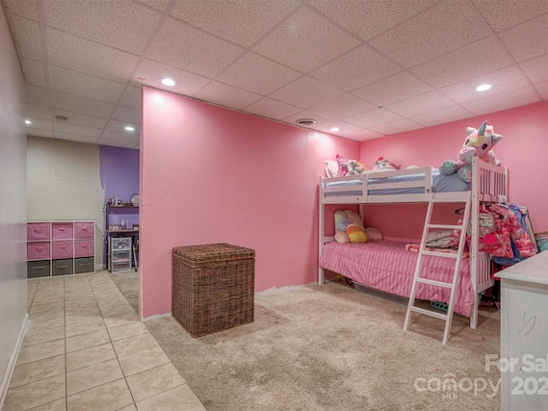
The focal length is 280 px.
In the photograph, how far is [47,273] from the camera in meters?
4.44

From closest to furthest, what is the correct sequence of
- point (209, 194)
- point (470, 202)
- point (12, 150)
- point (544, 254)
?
1. point (544, 254)
2. point (12, 150)
3. point (470, 202)
4. point (209, 194)

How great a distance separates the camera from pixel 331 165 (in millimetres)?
4199

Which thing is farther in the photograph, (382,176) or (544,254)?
(382,176)

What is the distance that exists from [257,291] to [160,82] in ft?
8.40

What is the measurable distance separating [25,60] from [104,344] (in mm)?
2386

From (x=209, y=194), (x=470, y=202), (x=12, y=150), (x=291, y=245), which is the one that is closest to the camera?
(x=12, y=150)

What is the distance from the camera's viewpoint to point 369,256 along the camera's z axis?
3394mm

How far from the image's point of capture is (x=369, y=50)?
2092mm

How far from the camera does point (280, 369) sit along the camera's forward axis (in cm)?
190

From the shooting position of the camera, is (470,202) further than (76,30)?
Yes

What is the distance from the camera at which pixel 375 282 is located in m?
3.29

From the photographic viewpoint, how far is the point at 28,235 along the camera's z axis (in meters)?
4.34

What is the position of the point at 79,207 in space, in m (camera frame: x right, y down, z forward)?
(-3.44, 0.04, 4.97)

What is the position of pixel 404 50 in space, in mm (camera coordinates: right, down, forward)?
(974, -1160, 2077)

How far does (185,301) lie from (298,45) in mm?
2322

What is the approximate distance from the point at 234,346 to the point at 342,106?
2.70m

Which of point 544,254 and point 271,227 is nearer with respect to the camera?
point 544,254

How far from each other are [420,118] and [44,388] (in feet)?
14.4

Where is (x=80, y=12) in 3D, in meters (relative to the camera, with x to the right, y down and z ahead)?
(-1.18, -1.18, 1.71)

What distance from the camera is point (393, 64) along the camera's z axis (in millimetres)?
2290

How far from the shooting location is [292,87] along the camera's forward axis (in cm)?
274

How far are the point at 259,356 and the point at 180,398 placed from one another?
626mm
